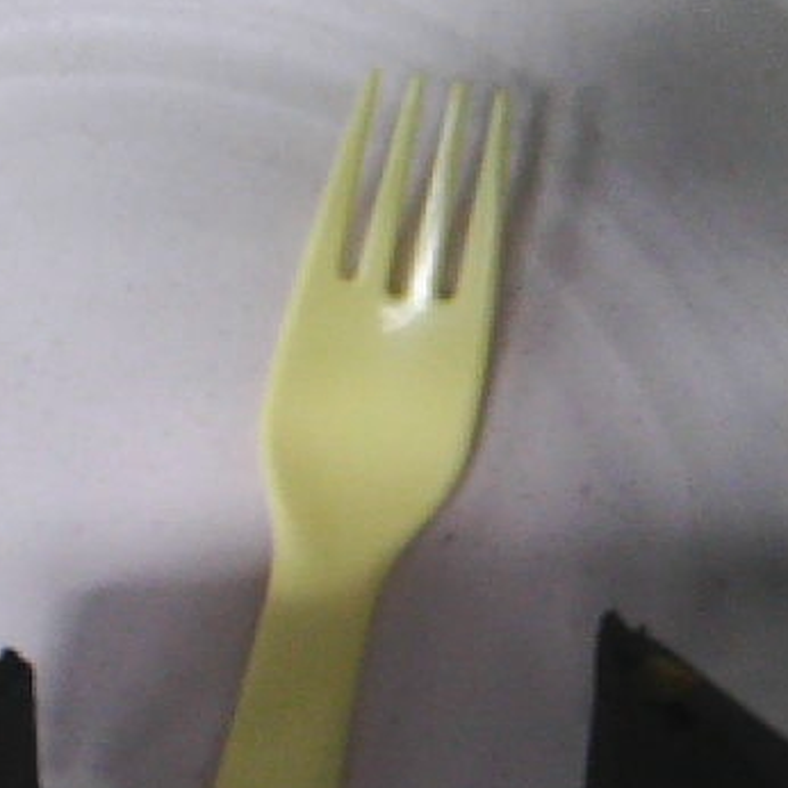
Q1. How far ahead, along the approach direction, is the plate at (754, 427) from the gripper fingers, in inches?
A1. Projected onto the approach axis, the distance from the fingertips to the plate at (754, 427) comes to 1.0 inches.

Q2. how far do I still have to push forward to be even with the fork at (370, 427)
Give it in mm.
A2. Counting only the direction the gripper points, the fork at (370, 427) is ahead of the jaw tips by 28 millimetres.

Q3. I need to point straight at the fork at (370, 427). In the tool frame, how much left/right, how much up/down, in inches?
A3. To center the fork at (370, 427) on the tool axis, the gripper moves 0.3 inches to the right and 0.9 inches up.

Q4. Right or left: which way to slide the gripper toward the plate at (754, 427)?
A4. For alignment with the plate at (754, 427), the direction of travel is right.

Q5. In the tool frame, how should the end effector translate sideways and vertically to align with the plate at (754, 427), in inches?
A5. The alignment correction needed for the plate at (754, 427) in the tool frame is 2.1 inches to the right and 0.9 inches up.

